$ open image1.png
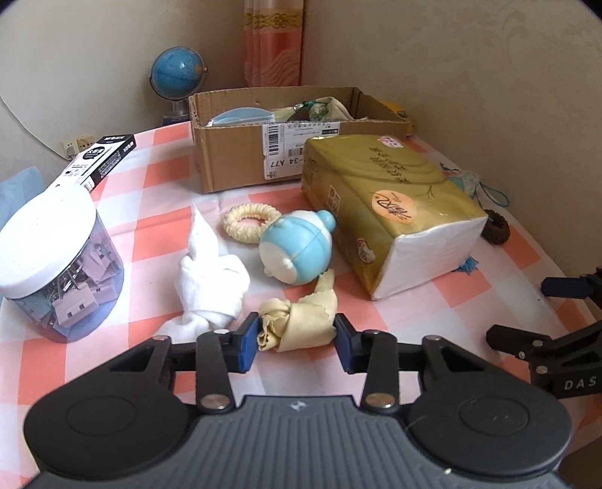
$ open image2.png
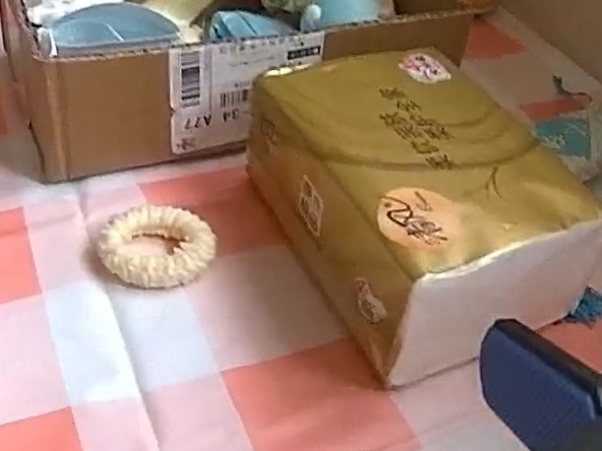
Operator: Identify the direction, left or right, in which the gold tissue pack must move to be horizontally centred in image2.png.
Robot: left
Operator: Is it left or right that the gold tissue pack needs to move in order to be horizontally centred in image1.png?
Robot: left
